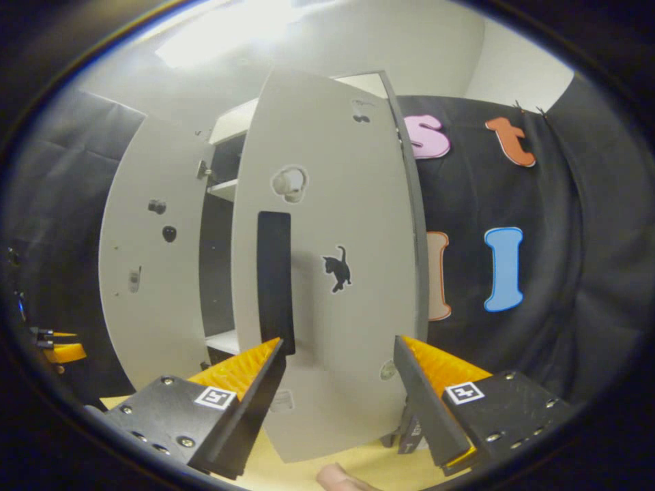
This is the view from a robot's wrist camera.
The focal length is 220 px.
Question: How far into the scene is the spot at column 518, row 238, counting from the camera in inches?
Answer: 21.3

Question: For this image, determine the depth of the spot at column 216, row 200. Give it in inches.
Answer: 22.2

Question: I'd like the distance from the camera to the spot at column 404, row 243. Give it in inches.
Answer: 12.6

